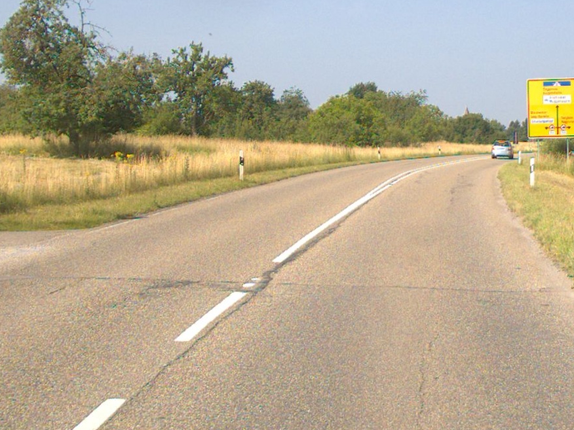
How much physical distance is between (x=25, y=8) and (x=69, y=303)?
41.8 m

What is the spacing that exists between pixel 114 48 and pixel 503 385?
4495cm

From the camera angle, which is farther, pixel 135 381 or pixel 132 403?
pixel 135 381

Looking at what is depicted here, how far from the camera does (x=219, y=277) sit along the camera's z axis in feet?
40.7

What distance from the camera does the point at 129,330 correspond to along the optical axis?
8774 millimetres

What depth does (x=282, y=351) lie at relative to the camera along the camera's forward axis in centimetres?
798

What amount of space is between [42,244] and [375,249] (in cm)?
490

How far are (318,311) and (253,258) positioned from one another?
4.55 m

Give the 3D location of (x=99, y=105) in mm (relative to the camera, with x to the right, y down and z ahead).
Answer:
(-8549, -4798, 49422)

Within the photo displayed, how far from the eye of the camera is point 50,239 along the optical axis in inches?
659

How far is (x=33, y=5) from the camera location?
1996 inches

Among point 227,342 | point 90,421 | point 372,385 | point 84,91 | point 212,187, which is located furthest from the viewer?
point 84,91

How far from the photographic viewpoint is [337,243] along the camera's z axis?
16.9 meters

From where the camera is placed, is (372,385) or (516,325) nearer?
(372,385)

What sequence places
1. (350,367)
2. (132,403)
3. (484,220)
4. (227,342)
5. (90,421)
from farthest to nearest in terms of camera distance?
(484,220), (227,342), (350,367), (132,403), (90,421)

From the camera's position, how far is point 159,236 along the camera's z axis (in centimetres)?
1733

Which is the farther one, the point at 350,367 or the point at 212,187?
the point at 212,187

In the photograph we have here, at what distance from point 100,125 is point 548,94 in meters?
27.6

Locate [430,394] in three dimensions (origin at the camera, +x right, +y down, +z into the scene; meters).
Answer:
(0.90, 1.08, 6.67)

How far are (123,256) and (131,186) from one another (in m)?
13.9

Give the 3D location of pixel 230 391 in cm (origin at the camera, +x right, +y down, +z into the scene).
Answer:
(-34, 105, 672)

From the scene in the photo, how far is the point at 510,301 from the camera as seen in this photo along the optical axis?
10868 millimetres

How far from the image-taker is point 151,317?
373 inches
